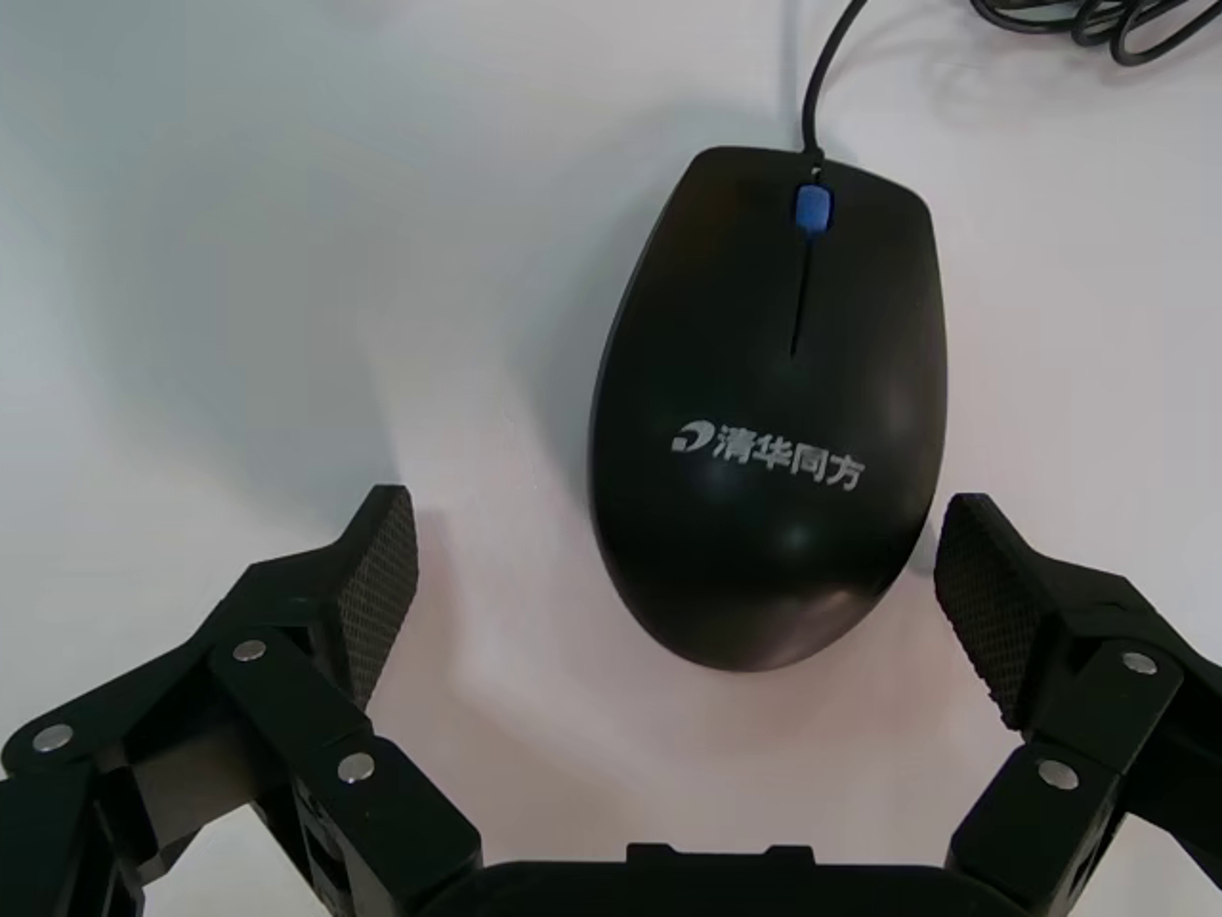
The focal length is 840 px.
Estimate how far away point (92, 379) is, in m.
0.17
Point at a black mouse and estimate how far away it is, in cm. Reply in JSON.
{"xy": [772, 390], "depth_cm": 13.8}
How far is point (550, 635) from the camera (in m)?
0.16
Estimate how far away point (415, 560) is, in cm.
15.3
